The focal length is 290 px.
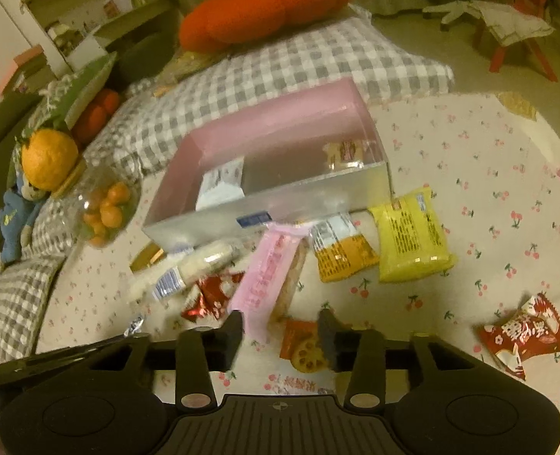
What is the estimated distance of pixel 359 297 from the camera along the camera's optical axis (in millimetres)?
210

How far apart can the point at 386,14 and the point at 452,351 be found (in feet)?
6.883

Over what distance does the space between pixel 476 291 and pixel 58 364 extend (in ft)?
0.932

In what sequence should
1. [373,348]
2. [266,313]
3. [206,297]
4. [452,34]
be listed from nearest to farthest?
[373,348]
[266,313]
[206,297]
[452,34]

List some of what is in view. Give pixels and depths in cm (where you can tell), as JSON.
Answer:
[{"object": "lotus-root chip packet", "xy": [304, 352], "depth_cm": 18.9}, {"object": "yellow packet", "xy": [412, 236], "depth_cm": 19.9}, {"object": "red candy packet", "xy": [524, 336]}, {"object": "orange packet", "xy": [342, 251], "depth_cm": 22.8}]

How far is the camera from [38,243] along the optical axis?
0.499 metres

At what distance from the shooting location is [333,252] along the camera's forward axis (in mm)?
230

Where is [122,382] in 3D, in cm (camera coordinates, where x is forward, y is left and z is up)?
(5.5, 3.9, -3.7)

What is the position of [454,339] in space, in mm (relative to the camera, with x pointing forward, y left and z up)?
(162, -121, -76)

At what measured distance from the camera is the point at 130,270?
349mm

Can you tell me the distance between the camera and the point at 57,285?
1.269ft

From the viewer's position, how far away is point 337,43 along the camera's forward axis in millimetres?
359

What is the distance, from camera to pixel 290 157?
1.114ft

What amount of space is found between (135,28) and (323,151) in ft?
6.178

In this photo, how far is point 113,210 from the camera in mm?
401

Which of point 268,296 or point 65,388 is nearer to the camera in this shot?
point 65,388

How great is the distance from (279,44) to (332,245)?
1.265 feet

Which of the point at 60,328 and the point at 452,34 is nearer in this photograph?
the point at 60,328
